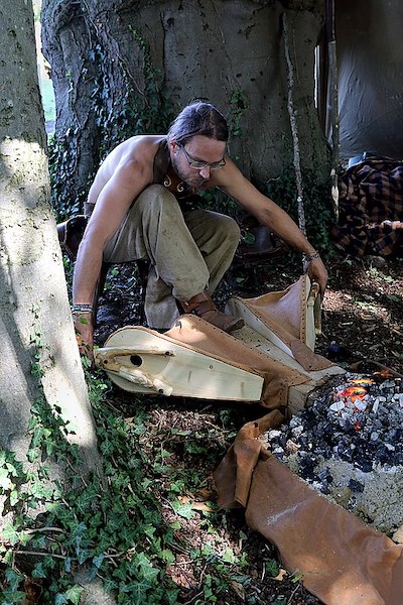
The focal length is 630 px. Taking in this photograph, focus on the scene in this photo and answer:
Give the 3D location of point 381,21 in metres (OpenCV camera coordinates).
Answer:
(2.25, -3.52, 7.91)

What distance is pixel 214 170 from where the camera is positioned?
3566mm

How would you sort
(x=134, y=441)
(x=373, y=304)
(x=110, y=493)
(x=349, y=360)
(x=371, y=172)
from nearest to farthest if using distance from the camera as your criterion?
(x=110, y=493)
(x=134, y=441)
(x=349, y=360)
(x=373, y=304)
(x=371, y=172)

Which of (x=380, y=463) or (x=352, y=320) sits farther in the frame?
(x=352, y=320)

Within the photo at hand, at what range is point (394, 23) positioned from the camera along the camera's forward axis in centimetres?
787

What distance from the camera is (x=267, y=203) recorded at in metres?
3.72

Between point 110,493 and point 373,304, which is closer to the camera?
point 110,493

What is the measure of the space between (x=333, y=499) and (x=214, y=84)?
3.32 m

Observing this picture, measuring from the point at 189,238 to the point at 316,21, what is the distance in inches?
114

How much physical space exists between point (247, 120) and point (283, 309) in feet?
6.64

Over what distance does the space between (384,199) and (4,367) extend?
4427mm

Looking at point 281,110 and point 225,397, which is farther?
point 281,110

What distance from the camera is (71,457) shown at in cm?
208

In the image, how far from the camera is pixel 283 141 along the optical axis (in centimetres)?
506

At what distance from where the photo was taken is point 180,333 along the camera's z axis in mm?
3049

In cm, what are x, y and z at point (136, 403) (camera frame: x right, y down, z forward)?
(-32, 50, 314)

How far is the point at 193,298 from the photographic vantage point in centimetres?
343

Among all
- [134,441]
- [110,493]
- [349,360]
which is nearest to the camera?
[110,493]

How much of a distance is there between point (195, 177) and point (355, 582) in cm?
204

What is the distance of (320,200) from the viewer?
17.1ft

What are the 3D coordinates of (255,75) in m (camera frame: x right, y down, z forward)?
(0.41, -1.75, 4.86)

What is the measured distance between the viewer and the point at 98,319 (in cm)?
405

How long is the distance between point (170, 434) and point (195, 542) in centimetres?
67
